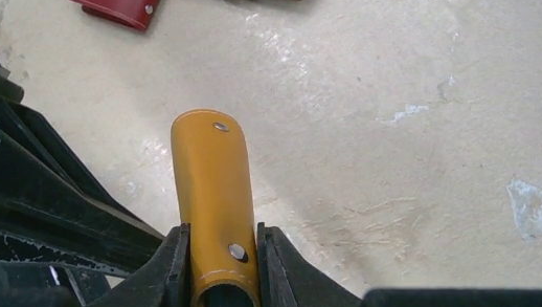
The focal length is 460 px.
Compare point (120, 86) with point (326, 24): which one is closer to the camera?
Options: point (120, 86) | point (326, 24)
point (326, 24)

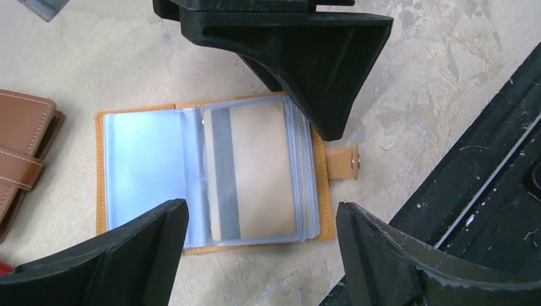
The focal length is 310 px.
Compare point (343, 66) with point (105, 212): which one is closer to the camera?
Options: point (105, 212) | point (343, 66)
point (343, 66)

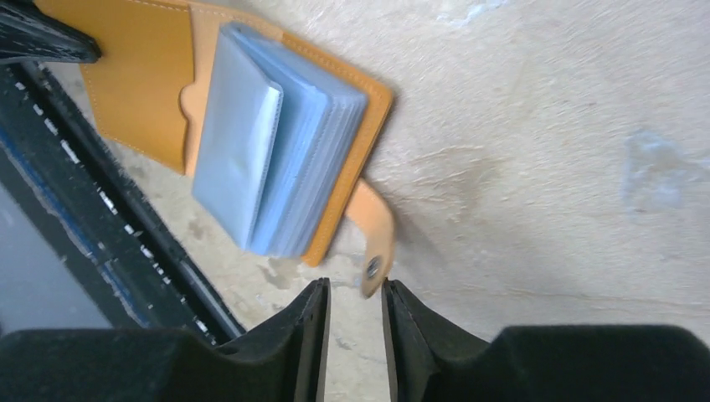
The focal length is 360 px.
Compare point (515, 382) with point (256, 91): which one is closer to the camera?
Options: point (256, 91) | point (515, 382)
point (515, 382)

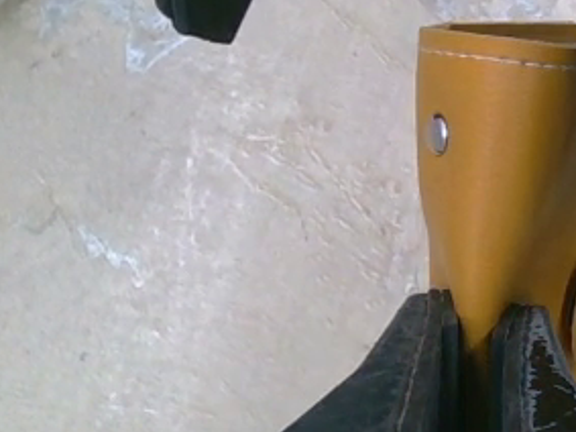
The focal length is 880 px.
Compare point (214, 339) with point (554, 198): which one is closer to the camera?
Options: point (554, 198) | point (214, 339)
point (554, 198)

